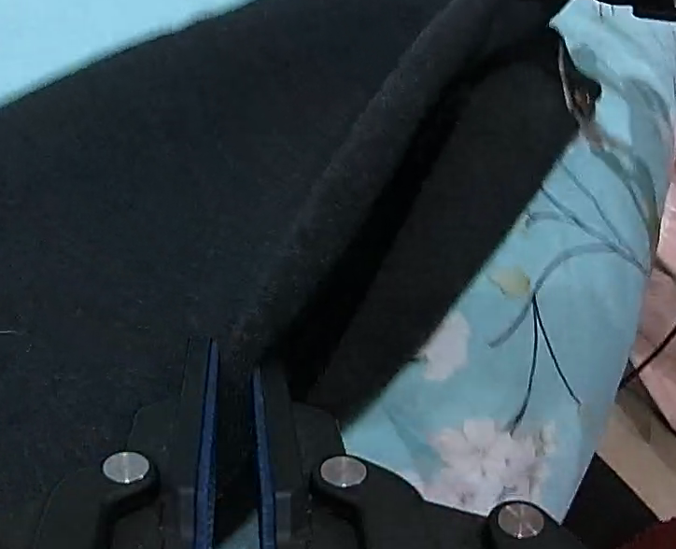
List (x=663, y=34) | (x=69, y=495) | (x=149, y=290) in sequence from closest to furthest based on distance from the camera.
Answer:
(x=69, y=495) < (x=149, y=290) < (x=663, y=34)

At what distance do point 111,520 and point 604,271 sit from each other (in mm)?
229

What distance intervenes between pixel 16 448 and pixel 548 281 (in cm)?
19.4

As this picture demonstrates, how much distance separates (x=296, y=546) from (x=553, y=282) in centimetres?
18.0

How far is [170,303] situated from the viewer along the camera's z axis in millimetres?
138

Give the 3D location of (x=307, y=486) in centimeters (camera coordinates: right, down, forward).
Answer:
(-0.4, 3.1, 8.1)

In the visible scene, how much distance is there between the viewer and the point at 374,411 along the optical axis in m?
0.18

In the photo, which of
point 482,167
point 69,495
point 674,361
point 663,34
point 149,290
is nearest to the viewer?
point 69,495

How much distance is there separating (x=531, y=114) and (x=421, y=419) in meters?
0.15

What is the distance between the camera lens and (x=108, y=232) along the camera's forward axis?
5.50 inches

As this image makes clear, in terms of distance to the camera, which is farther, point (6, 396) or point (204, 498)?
point (6, 396)

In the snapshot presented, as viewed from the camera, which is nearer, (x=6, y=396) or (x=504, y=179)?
(x=6, y=396)

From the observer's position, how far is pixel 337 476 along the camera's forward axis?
8.0 centimetres

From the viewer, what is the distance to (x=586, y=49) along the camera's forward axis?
12.93 inches

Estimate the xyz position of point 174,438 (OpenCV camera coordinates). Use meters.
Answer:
(-0.025, 0.026, 0.085)

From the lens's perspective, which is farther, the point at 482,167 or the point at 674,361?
the point at 674,361

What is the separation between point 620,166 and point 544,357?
0.439ft

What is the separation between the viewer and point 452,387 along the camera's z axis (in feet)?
0.62

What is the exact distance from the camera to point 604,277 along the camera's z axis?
0.779 ft

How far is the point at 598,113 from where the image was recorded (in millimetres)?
294

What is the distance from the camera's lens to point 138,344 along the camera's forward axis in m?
0.13

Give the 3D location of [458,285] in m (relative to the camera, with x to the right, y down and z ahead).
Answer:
(0.044, 0.004, 0.205)

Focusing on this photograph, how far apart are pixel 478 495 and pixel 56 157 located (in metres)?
0.17
